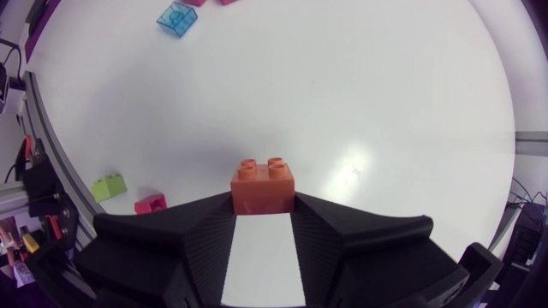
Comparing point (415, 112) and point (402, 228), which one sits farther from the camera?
point (415, 112)

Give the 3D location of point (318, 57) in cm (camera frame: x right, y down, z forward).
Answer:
(5.3, -8.8, 17.9)

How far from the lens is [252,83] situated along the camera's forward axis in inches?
7.04

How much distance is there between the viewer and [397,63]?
0.180m

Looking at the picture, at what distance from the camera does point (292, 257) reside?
0.182 m

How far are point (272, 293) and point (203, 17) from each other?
0.330 meters

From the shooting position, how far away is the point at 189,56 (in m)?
0.178

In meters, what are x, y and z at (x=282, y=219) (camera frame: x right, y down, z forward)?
(0.016, 0.074, 0.181)

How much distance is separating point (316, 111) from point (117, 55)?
0.829 feet

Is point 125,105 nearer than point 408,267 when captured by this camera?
No

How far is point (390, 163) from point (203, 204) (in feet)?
0.639

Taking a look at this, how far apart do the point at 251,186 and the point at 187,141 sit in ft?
0.371

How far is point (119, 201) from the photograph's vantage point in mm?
179

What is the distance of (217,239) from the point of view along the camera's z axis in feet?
0.222

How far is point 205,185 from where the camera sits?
0.180m

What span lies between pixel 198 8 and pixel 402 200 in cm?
32.8

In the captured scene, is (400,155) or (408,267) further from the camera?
(400,155)

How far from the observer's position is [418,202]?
18.3cm

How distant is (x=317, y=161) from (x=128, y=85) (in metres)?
0.224

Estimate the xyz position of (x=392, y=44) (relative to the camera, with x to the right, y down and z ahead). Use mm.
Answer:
(156, -122, 180)

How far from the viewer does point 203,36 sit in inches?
7.00
